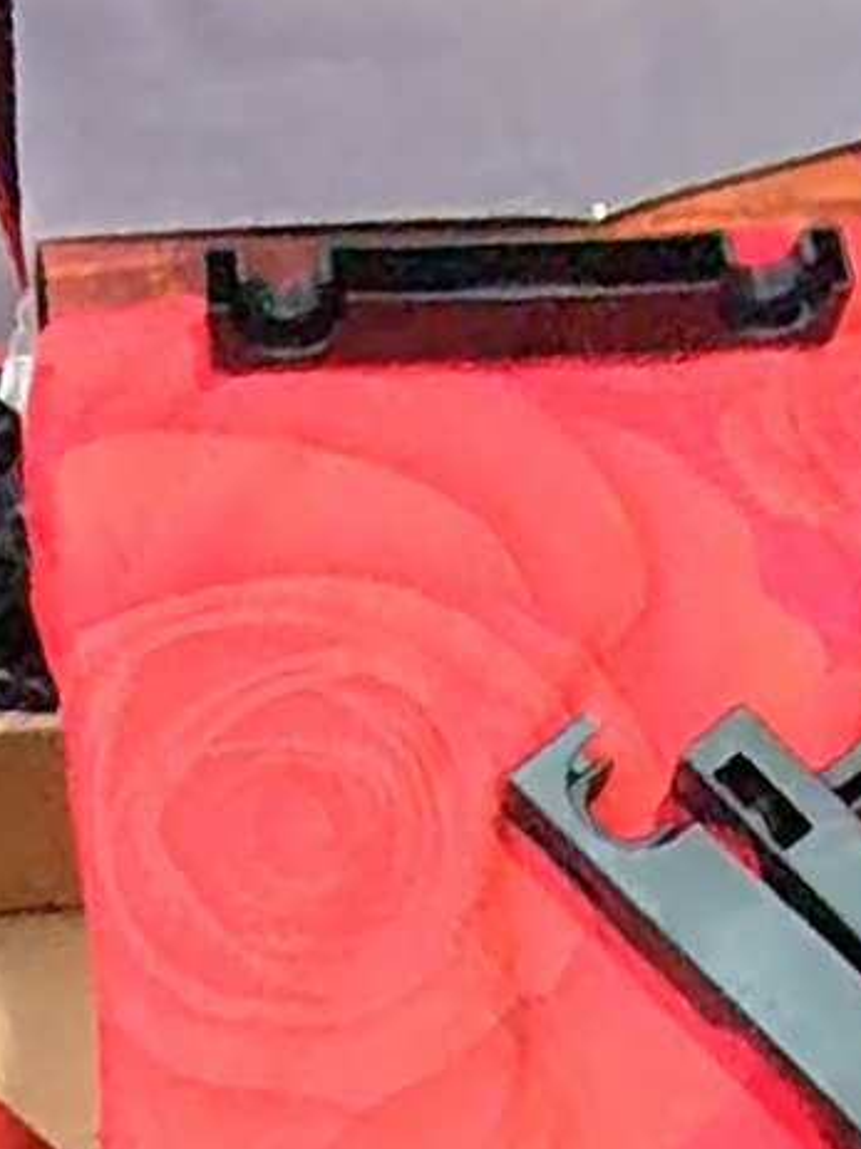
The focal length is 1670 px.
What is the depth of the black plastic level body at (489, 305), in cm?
50.5
